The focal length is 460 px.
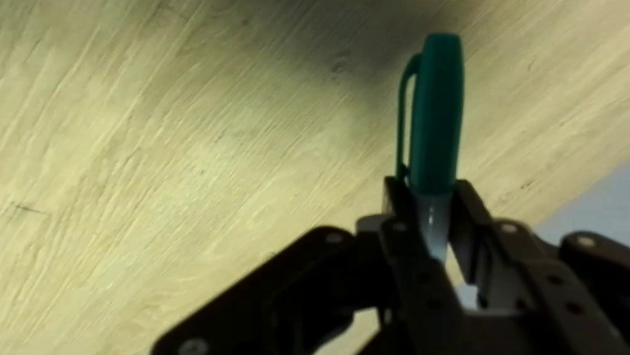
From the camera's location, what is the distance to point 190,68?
25.1 cm

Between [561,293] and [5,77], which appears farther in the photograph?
[5,77]

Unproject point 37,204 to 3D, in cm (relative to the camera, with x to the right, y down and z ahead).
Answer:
(-16.5, 1.6, 28.3)

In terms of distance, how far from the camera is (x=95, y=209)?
0.985ft

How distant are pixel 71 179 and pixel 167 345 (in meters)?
0.226

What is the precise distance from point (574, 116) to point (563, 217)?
0.186 meters

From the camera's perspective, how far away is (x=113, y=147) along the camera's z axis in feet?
0.890

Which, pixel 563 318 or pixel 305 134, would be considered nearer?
pixel 563 318

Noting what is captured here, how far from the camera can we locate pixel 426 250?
0.376ft

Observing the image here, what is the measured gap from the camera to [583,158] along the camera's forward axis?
442 millimetres

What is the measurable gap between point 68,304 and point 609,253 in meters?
0.367

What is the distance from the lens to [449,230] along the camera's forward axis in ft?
0.531

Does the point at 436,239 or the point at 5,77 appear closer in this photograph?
the point at 436,239

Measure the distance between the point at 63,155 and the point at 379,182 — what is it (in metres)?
0.222

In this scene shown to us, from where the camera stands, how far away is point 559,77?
1.128ft

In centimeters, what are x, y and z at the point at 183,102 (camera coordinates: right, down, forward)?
(-7.4, -4.3, 26.4)

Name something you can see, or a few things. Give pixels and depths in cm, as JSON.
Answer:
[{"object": "tabletop", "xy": [119, 159], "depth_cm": 27.8}]

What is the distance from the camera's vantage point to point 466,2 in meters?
0.272
